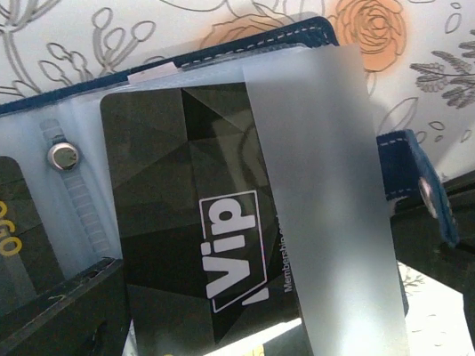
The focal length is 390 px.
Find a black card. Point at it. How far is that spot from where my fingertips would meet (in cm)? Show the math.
Where the fingertips would meet: pixel (299, 280), depth ≈ 9.5 cm
Black card: pixel (205, 258), depth ≈ 9.5 cm
Forward = object depth − fingertip depth = 9.5 − 9.5 = 0.0 cm
Right of the fingertips ≈ -2.3 cm
Down from the fingertips ≈ -0.5 cm
Distance = √(forward² + right² + down²) = √(0.0² + (-2.3)² + (-0.5)²) = 2.4 cm
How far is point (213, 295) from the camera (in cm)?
9.6
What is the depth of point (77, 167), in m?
0.091
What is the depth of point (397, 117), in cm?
12.9
